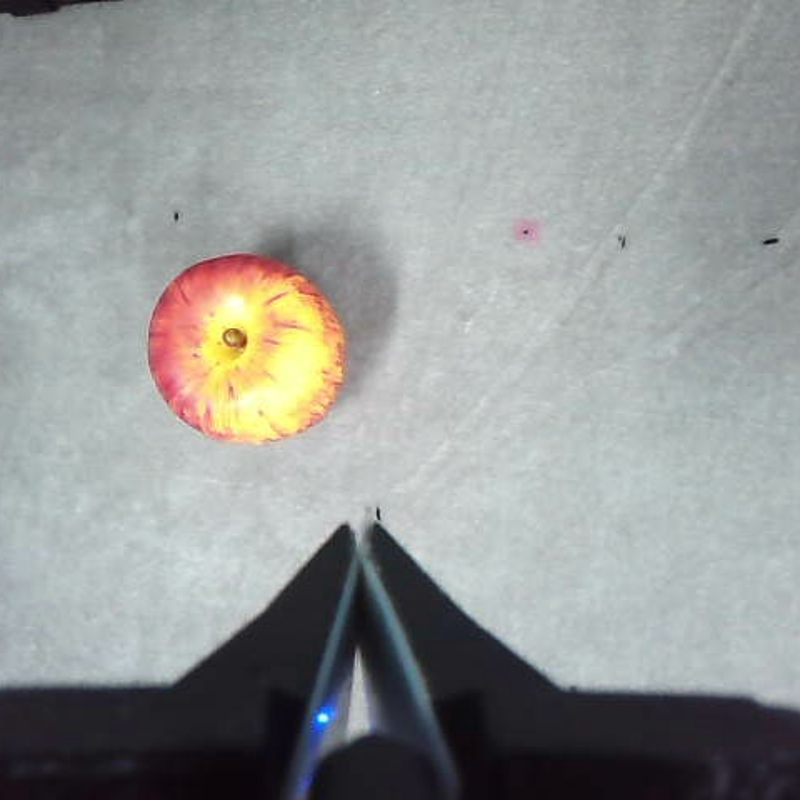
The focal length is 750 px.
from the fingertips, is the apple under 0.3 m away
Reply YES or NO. YES
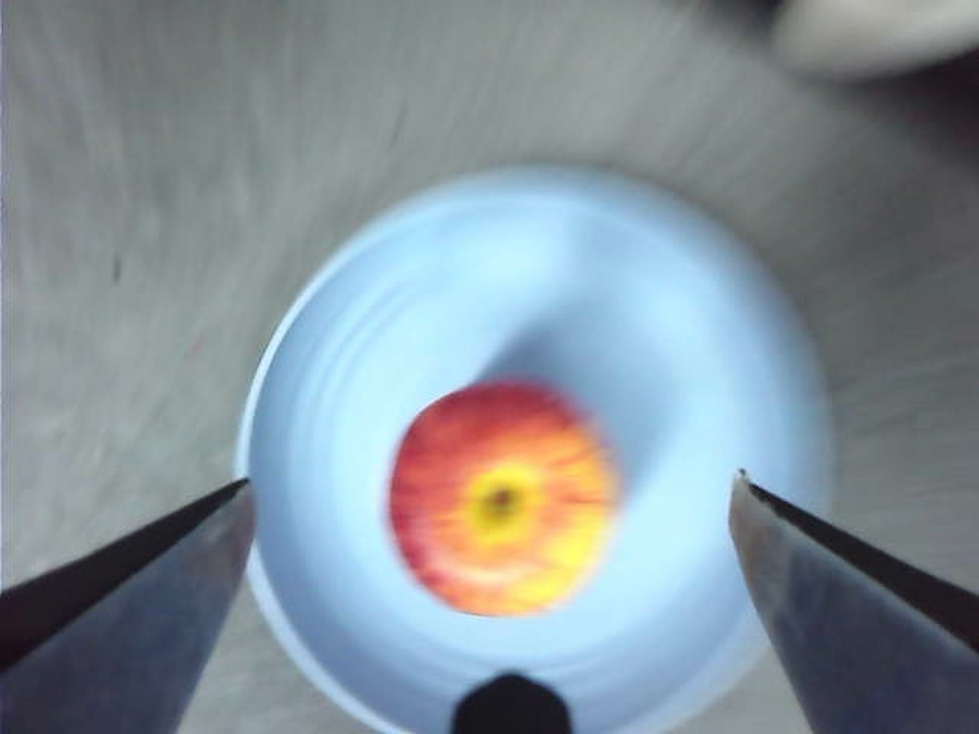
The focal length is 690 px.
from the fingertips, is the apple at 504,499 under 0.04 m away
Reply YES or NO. NO
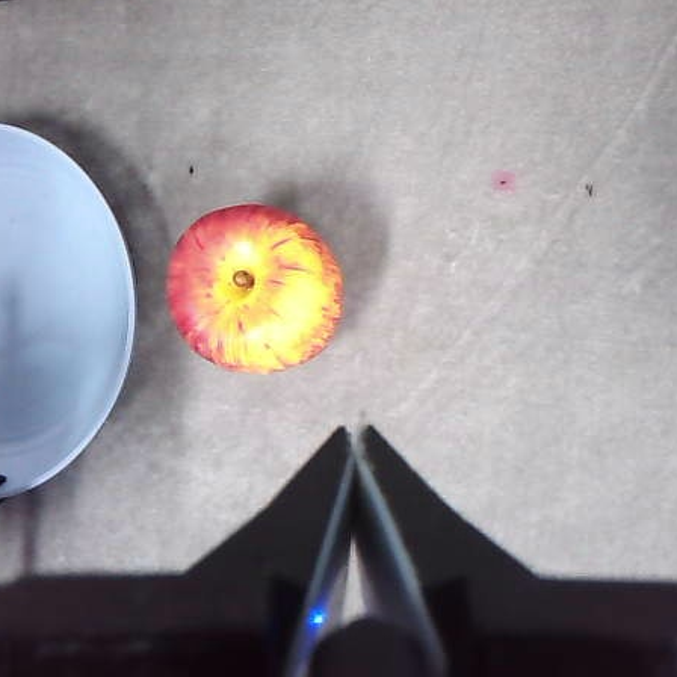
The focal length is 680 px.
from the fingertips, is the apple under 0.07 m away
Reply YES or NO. NO
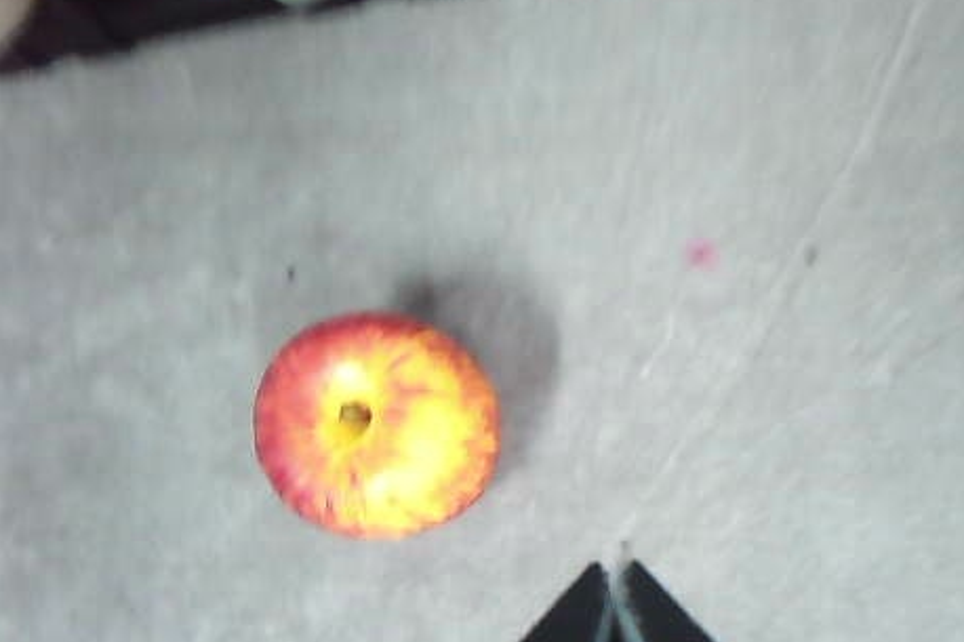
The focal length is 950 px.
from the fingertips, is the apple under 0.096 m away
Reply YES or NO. NO
